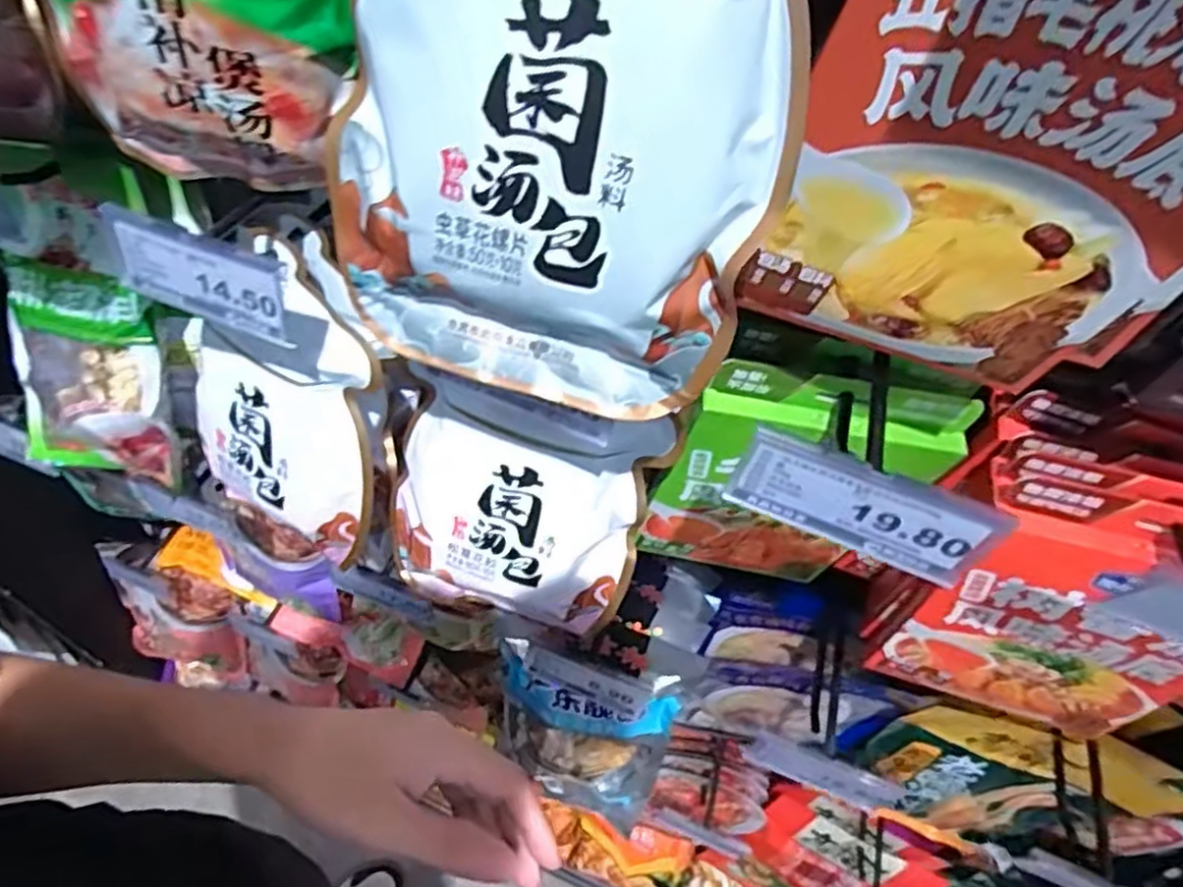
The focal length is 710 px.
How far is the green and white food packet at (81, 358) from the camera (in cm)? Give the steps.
Edge pixels: (6, 256), (180, 488)
Physical size: about 20.6 cm
Apparent size = sqrt((180 - 6)^2 + (488 - 256)^2) = 290 px
Distance from the camera = focal length * physical size / apparent size = 710 * 20.6 / 290 = 50.4 cm
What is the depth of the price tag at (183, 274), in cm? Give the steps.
Edge pixels: (100, 206), (289, 342)
Physical size: about 11.6 cm
Apparent size = sqrt((289 - 100)^2 + (342 - 206)^2) = 233 px
Distance from the camera = focal length * physical size / apparent size = 710 * 11.6 / 233 = 35.3 cm
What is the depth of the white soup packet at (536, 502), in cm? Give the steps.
Edge pixels: (396, 480), (640, 529)
Physical size: about 15.9 cm
Apparent size = sqrt((640 - 396)^2 + (529 - 480)^2) = 249 px
Distance from the camera = focal length * physical size / apparent size = 710 * 15.9 / 249 = 45.3 cm
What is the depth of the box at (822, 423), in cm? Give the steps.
Edge pixels: (692, 414), (963, 462)
Physical size: about 17.4 cm
Apparent size = sqrt((963 - 692)^2 + (462 - 414)^2) = 275 px
Distance from the camera = focal length * physical size / apparent size = 710 * 17.4 / 275 = 44.9 cm
